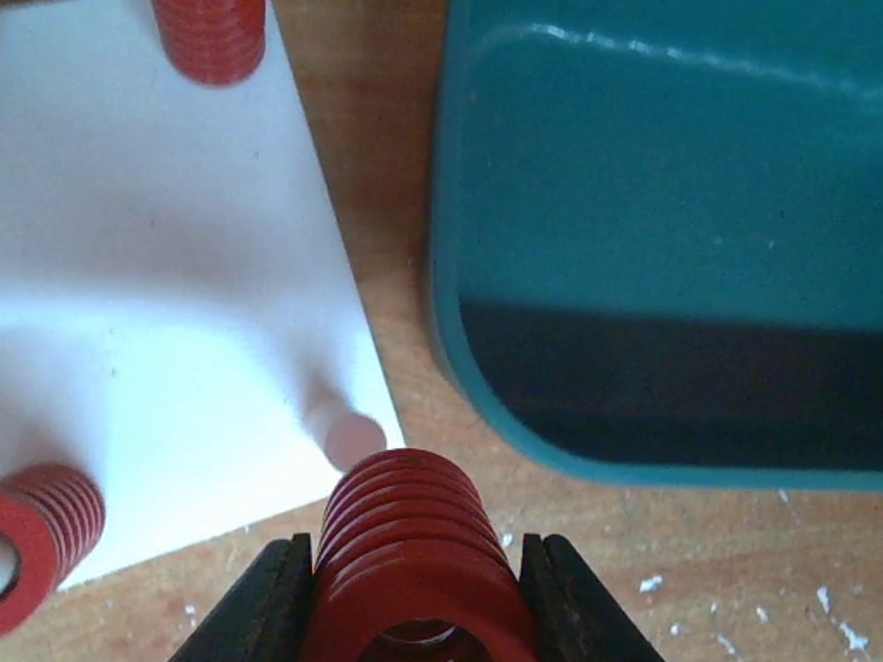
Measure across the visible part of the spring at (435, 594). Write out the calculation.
True span: about 2.5 cm
Edges: (316, 594), (519, 594)
Span in the image = 519 - 316 = 203 px
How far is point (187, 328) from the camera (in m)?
0.193
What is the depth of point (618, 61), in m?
0.241
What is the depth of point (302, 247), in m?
0.202
